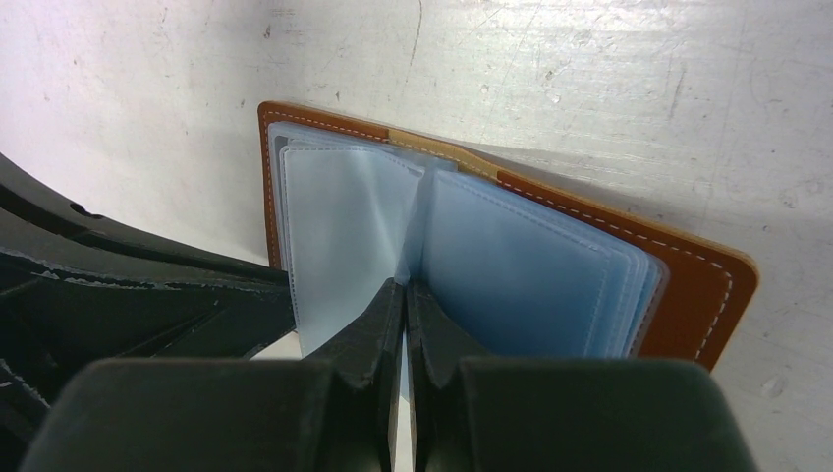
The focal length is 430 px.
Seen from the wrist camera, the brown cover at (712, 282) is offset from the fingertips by 0.071 meters right.
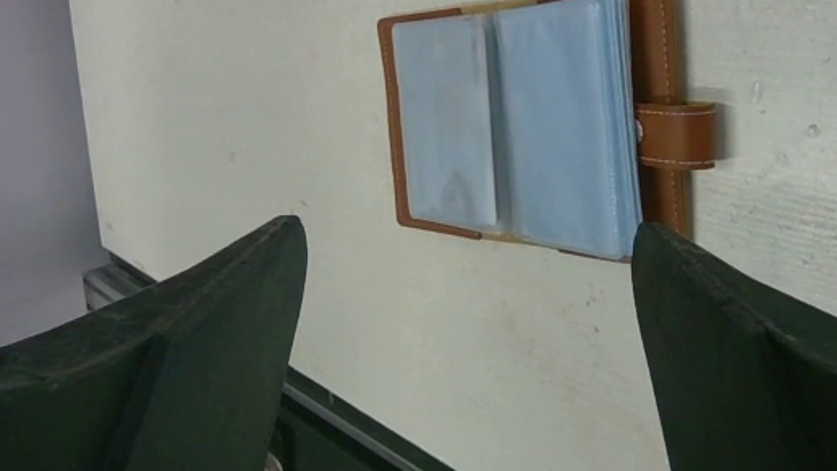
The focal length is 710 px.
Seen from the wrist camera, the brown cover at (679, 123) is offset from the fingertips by 0.069 meters right.
